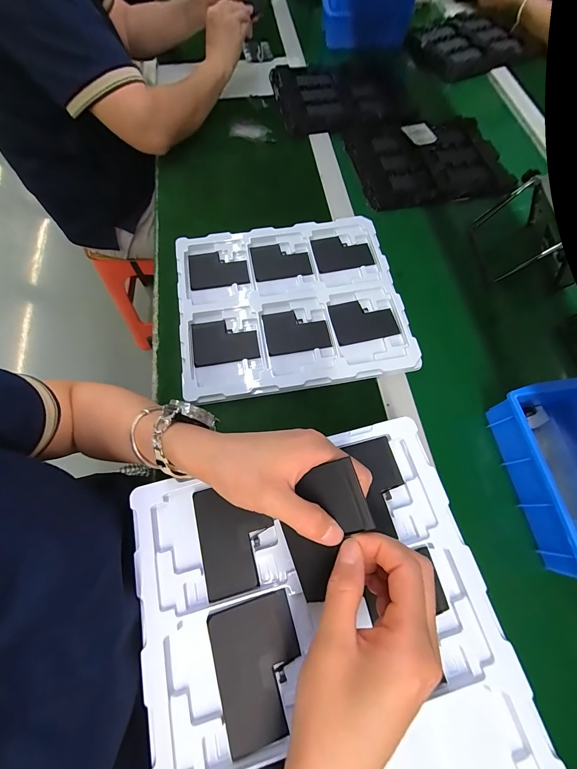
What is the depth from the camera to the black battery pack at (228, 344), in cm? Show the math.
Edges: (192, 346), (257, 338)
Actual span across the line of sight ≈ 9.3 cm
Apparent span = √((257 - 192)² + (346 - 338)²) = 65 px
Focal length ≈ 310 px
Depth = focal length × actual span / apparent span = 310 × 9.3 / 65 = 44.4 cm
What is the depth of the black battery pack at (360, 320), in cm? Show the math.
Edges: (332, 326), (393, 314)
Actual span across the line of sight ≈ 9.0 cm
Apparent span = √((393 - 332)² + (326 - 314)²) = 62 px
Depth = focal length × actual span / apparent span = 310 × 9.0 / 62 = 45.0 cm
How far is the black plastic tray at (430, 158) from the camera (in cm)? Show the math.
Edges: (356, 173), (498, 155)
Actual span across the line of sight ≈ 27.1 cm
Apparent span = √((498 - 356)² + (173 - 155)²) = 143 px
Depth = focal length × actual span / apparent span = 310 × 27.1 / 143 = 58.7 cm
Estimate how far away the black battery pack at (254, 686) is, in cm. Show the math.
Edges: (247, 601), (272, 743)
Actual span across the line of sight ≈ 11.4 cm
Apparent span = √((272 - 247)² + (743 - 601)²) = 144 px
Depth = focal length × actual span / apparent span = 310 × 11.4 / 144 = 24.5 cm
